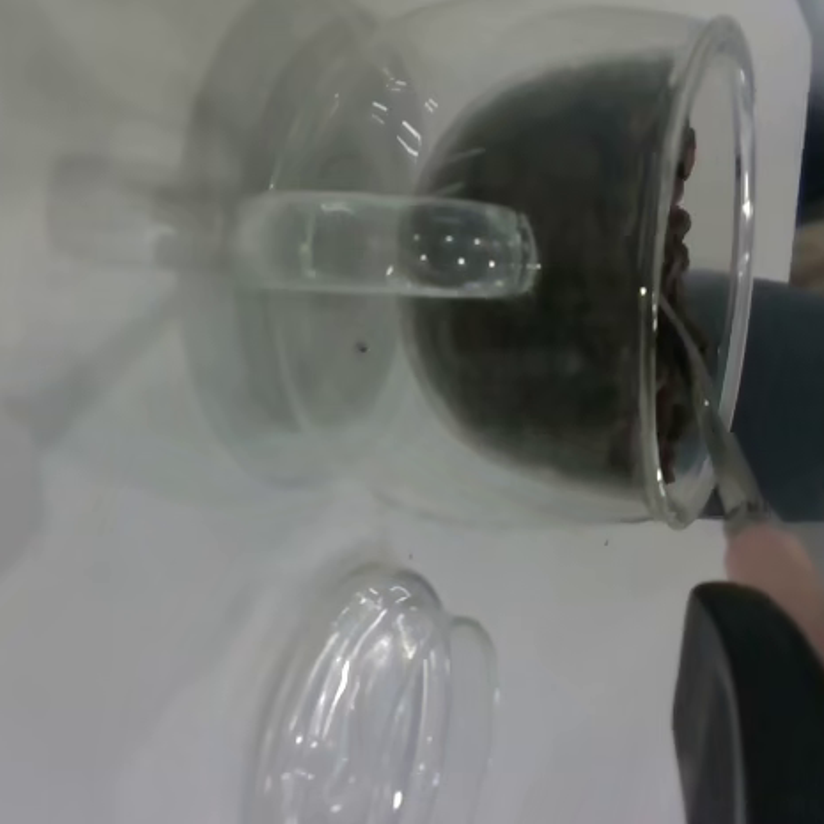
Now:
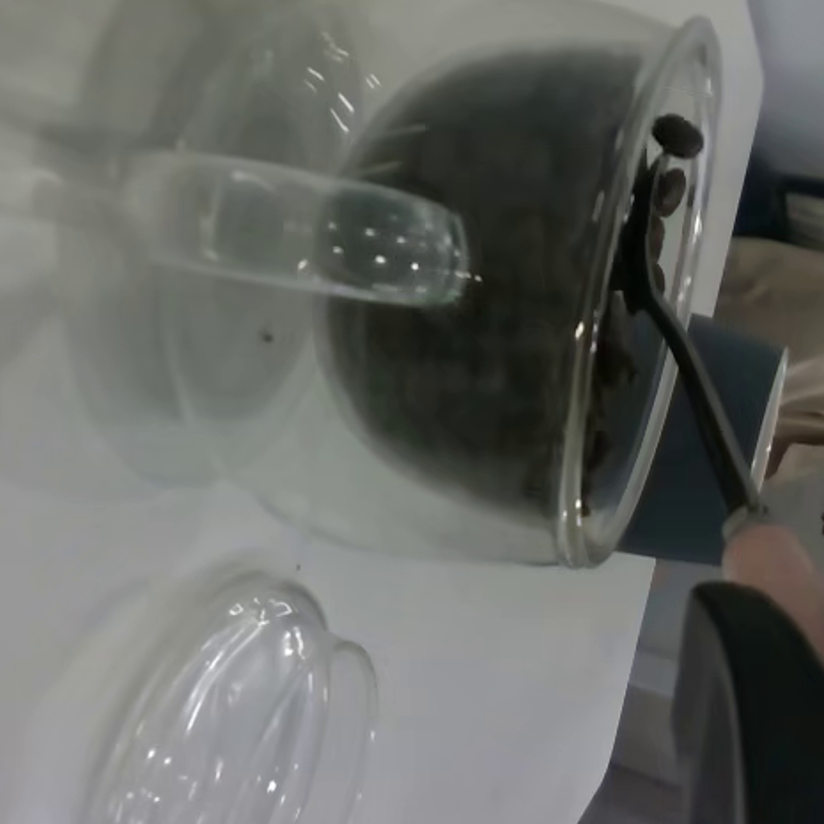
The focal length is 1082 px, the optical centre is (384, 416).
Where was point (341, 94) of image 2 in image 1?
[405, 122]
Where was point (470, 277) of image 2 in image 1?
[541, 267]
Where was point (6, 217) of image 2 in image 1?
[136, 269]
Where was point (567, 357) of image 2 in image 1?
[634, 336]
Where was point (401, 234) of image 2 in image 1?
[476, 237]
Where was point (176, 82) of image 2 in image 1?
[261, 133]
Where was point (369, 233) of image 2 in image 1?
[448, 239]
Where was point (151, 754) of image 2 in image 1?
[299, 738]
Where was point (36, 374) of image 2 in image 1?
[172, 401]
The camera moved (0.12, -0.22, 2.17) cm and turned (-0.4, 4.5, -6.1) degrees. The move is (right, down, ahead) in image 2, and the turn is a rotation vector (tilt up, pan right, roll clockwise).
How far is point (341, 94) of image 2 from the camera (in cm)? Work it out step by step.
Match in image 1: (405, 122)
Lens distortion: small
Corrected for the turn = (405, 122) rotated by (0.4, -4.5, 6.1) degrees = (352, 113)
Parallax in y = 113 - 94 = 19 px
Pixels from centre = 113 - 416 = -303 px
Depth = (focal length × move down - pixels from centre × move ahead) / parallax = (1082 × (-0.22) - (-303) × 2.17) / 19 = (-238.04 - (-657.51)) / 19 = 419.47 / 19 = 22.1 cm
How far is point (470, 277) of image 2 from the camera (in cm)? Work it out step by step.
Match in image 1: (541, 267)
Lens distortion: small
Corrected for the turn = (541, 267) rotated by (0.4, -4.5, 6.1) degrees = (470, 274)
Parallax in y = 274 - 277 = -3 px, too small to triangulate
Depth ≈ 14.9 cm
